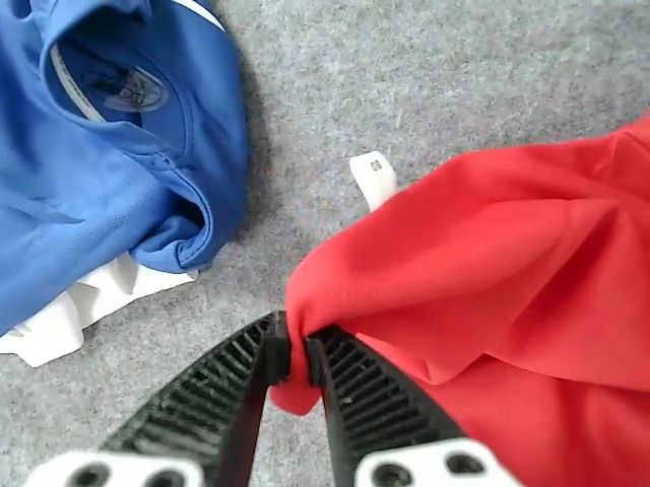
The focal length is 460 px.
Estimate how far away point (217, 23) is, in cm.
22.3
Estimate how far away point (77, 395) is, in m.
0.241
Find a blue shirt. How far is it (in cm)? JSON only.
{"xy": [91, 183], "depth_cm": 20.2}
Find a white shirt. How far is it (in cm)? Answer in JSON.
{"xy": [72, 309], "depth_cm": 22.8}
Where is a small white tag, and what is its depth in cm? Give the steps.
Position in the image: (374, 177)
Opposite edges: (359, 186), (393, 168)
Apparent span = √((393 - 359)² + (186 - 168)²) = 38 px
Real span ≈ 1.7 cm
Distance from the camera = focal length · real span / apparent span = 460 · 1.7 / 38 = 20.6 cm
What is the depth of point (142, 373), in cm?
23.4
